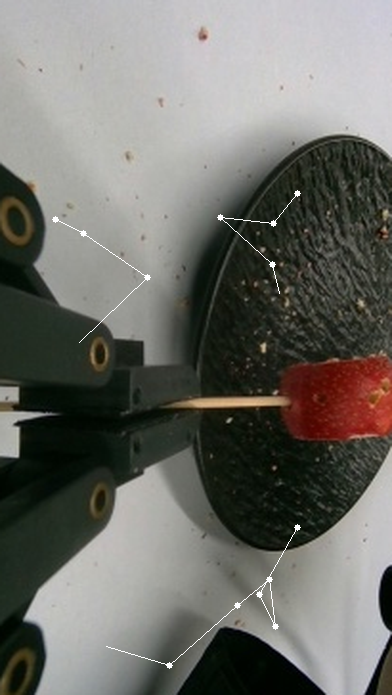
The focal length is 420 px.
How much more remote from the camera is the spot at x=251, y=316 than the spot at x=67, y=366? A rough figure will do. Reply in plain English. Depth difference is 117 millimeters.
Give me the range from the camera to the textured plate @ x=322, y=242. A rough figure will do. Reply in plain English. Looks like 208 millimeters.
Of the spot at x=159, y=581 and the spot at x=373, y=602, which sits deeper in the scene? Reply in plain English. The spot at x=373, y=602, I'd say.
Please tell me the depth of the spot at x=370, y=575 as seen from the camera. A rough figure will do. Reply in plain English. The depth is 363 millimeters.
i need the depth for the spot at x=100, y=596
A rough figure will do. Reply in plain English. Roughly 164 millimeters from the viewpoint.
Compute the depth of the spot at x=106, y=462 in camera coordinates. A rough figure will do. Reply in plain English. Close to 75 millimeters.
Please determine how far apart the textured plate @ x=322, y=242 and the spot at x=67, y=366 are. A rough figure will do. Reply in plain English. 175 millimeters
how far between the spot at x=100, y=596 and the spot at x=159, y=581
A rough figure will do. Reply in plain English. Straight line: 32 millimeters.
